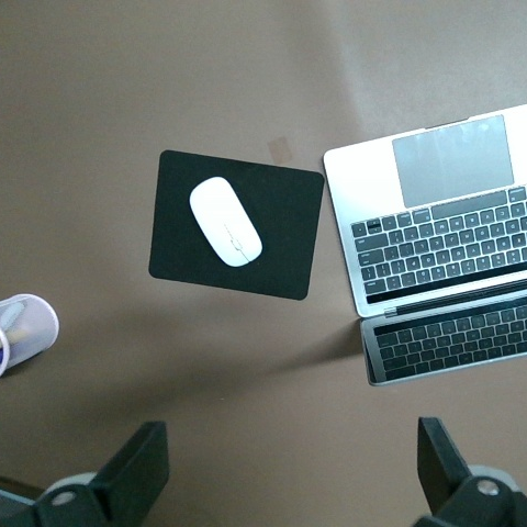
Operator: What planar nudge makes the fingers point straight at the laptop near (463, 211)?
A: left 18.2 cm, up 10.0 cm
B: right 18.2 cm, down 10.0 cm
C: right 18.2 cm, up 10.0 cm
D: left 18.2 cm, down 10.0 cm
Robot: C
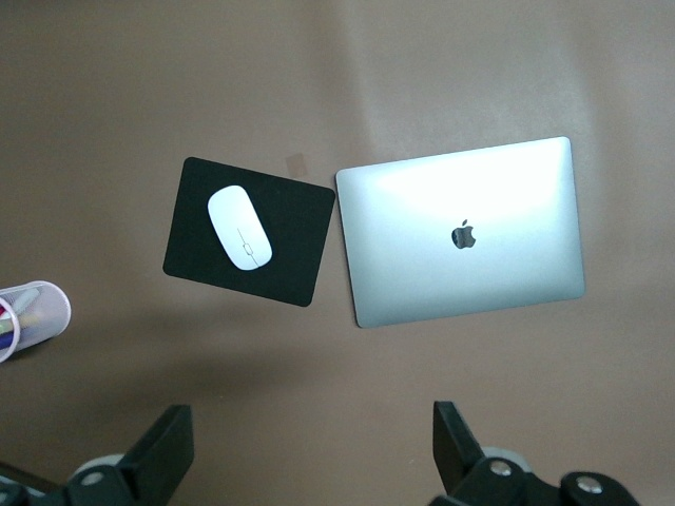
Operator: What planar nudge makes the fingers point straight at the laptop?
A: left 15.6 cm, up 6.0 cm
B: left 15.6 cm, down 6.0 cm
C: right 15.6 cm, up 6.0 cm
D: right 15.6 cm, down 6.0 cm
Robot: C
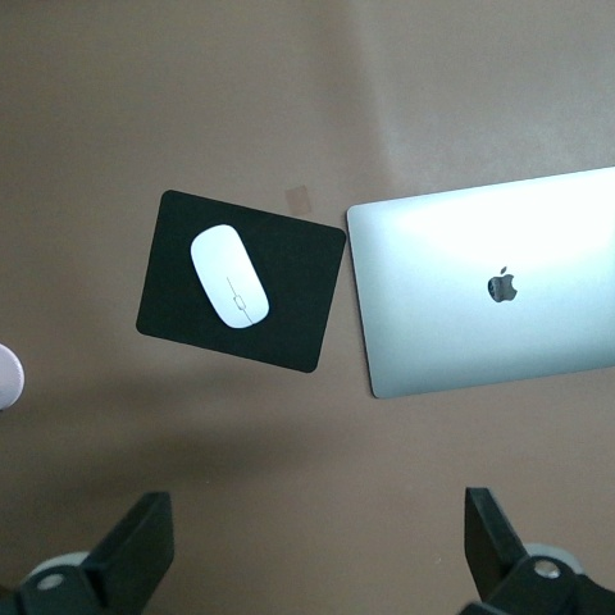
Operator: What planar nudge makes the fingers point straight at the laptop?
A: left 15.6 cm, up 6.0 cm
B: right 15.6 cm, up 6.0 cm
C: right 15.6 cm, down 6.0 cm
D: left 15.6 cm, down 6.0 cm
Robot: B
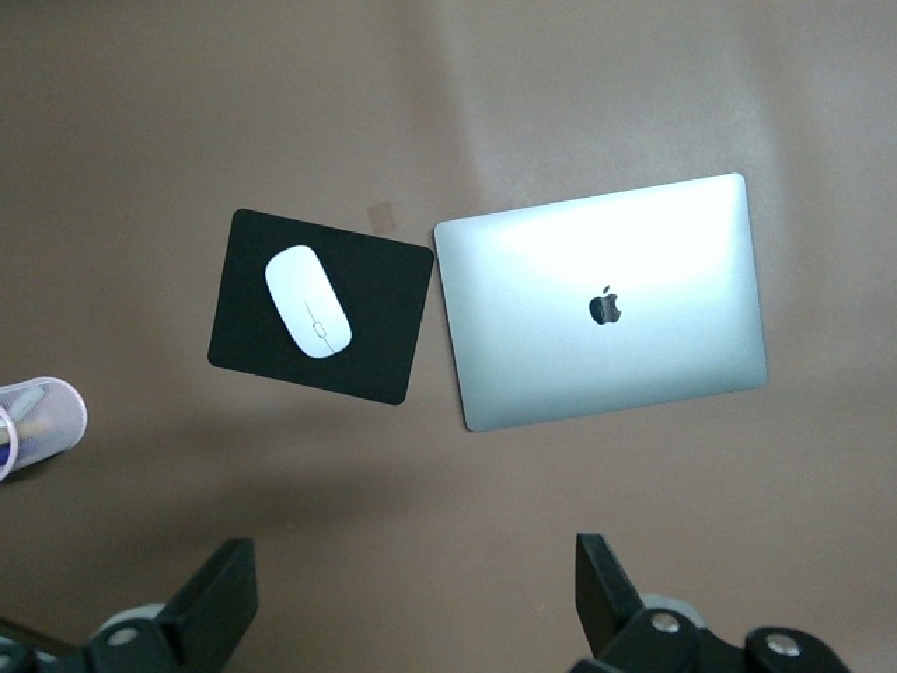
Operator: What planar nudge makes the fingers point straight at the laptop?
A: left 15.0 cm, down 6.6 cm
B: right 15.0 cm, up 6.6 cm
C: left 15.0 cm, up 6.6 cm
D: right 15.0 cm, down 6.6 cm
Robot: B
